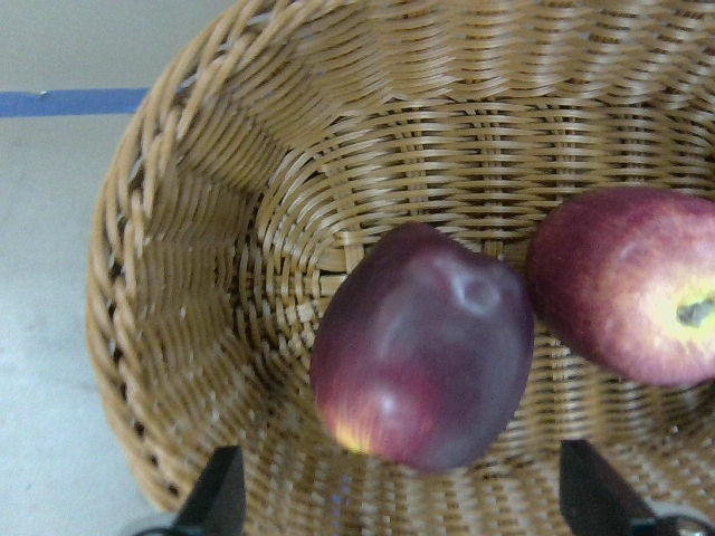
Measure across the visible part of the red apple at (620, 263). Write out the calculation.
Physical size ≈ 6.7 cm
Endpoints: (620, 187), (620, 374)
Size in the image = 374 − 187 = 187 px
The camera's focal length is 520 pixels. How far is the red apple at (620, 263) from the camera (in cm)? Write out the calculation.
Distance from the camera = focal length × physical size ÷ size in the image = 520 × 6.7 ÷ 187 = 18.6 cm
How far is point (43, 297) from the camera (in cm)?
21.8
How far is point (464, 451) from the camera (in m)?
0.168
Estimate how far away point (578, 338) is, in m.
0.184
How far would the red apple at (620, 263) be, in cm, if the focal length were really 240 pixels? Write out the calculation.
Distance from the camera = focal length × physical size ÷ size in the image = 240 × 6.7 ÷ 187 = 8.6 cm
